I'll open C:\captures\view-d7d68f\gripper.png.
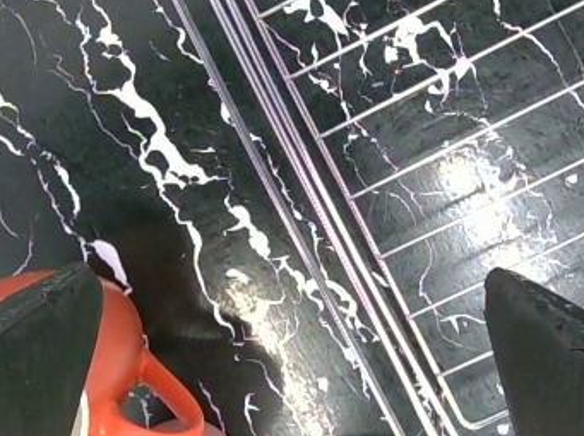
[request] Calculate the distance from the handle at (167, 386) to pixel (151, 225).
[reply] Estimated: 8.0 cm.
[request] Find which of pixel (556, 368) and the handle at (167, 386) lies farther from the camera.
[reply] the handle at (167, 386)
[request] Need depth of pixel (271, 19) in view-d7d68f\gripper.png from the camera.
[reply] About 31.5 cm.
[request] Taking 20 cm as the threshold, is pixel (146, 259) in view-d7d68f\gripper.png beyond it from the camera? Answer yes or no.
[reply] yes
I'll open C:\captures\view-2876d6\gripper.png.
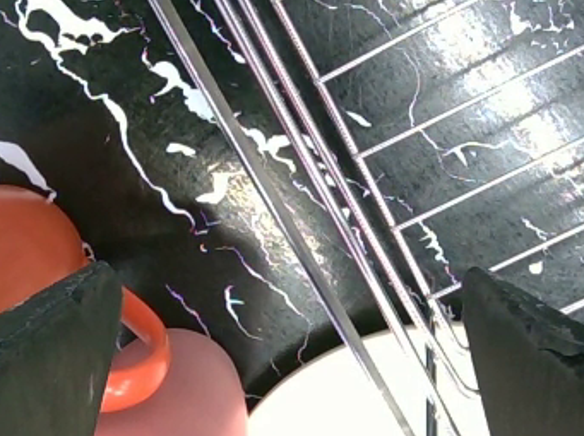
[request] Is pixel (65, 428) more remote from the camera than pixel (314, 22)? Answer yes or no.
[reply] no
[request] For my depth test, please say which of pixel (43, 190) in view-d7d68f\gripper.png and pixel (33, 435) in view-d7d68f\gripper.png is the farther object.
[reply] Farther: pixel (43, 190) in view-d7d68f\gripper.png
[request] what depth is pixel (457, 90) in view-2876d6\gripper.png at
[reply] It's about 24.8 cm away.
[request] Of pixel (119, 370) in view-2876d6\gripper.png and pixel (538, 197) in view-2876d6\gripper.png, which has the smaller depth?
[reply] Pixel (119, 370) in view-2876d6\gripper.png is closer to the camera.
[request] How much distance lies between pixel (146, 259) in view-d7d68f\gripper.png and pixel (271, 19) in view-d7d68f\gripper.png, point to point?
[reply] The distance is about 13.2 cm.
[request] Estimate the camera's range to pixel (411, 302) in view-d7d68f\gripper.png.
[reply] I'd estimate 32.5 cm.
